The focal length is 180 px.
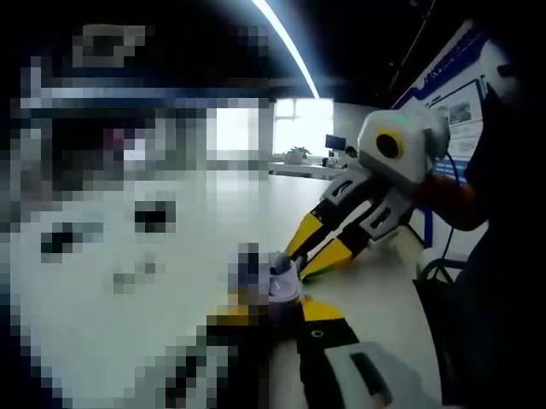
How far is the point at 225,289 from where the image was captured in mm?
131

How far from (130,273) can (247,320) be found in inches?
5.41

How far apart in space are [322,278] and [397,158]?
12.3cm

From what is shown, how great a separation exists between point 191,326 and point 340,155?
4.471m

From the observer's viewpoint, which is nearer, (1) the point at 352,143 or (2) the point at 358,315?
(2) the point at 358,315

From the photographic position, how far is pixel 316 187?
23.27 inches

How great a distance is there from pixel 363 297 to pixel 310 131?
4.424 m

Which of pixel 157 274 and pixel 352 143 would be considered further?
pixel 352 143

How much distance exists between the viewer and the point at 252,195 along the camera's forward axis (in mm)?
442

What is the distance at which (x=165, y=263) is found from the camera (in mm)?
151

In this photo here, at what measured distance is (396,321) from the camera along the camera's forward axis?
9.3 centimetres

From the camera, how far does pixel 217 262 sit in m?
0.165

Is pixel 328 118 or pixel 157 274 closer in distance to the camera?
pixel 157 274

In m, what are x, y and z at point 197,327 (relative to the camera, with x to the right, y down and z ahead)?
(-0.052, 0.074, 0.091)

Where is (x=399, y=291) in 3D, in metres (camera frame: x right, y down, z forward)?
(0.109, 0.071, 0.124)

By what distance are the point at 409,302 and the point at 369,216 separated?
0.088 metres

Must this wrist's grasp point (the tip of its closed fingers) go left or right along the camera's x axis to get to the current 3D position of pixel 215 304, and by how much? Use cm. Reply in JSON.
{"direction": "left", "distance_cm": 4.3}

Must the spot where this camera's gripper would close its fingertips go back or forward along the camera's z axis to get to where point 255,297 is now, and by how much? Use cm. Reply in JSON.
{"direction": "back", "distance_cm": 3.4}

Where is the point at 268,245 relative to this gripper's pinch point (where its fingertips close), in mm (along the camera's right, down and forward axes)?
(-9, -13, 79)

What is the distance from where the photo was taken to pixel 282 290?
0.314 feet

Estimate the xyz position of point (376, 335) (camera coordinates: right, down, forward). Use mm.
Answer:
(65, 81, 86)

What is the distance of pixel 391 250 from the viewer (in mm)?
198

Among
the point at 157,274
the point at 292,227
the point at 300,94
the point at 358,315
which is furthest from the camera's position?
the point at 300,94

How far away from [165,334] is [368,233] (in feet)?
0.568

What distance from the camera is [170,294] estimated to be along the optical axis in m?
0.114

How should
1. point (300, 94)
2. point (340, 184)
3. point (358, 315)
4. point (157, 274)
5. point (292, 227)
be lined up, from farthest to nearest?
point (300, 94), point (292, 227), point (340, 184), point (157, 274), point (358, 315)

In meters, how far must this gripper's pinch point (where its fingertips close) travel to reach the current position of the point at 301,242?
0.053
